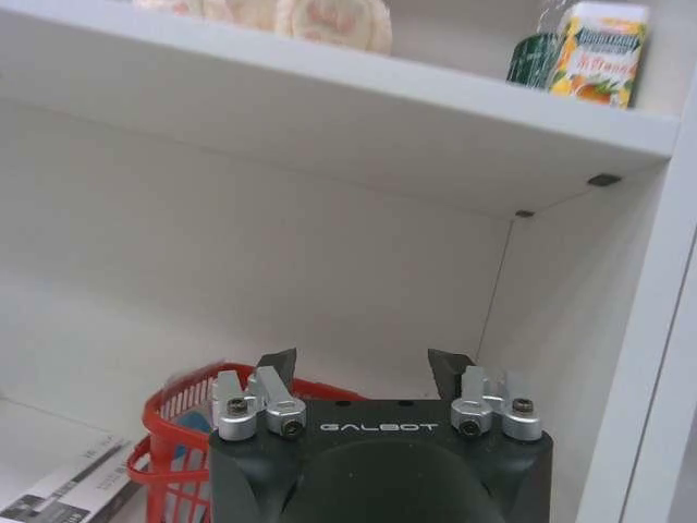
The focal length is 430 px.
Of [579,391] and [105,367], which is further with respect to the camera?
[105,367]

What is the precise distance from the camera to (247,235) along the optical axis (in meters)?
0.459

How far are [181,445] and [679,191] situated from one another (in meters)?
0.308

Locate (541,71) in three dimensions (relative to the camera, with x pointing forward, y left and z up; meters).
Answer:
(0.292, -0.137, 0.134)

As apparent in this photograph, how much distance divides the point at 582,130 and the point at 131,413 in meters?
0.491

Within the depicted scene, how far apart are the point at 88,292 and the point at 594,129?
0.498 metres

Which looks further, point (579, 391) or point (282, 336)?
point (282, 336)

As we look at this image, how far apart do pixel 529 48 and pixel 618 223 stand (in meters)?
0.156

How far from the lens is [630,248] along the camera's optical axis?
20.8 cm

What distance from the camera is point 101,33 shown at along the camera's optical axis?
0.726 ft

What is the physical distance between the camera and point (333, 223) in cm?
45.0

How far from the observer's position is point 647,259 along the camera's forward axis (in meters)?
0.193

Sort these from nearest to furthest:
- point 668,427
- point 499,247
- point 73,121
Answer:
point 668,427 → point 499,247 → point 73,121

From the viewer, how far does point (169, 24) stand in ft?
0.704

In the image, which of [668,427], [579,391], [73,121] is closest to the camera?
[668,427]

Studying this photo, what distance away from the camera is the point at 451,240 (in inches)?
17.28

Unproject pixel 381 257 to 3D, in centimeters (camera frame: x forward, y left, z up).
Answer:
(44.5, -4.0, 0.7)

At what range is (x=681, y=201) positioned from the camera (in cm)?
19.2

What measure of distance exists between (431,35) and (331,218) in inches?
8.69

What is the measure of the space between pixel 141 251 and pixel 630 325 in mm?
452

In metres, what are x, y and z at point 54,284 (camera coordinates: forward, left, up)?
(0.480, 0.327, -0.023)

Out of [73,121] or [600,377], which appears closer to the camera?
[600,377]

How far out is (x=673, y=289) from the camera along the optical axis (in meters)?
0.191
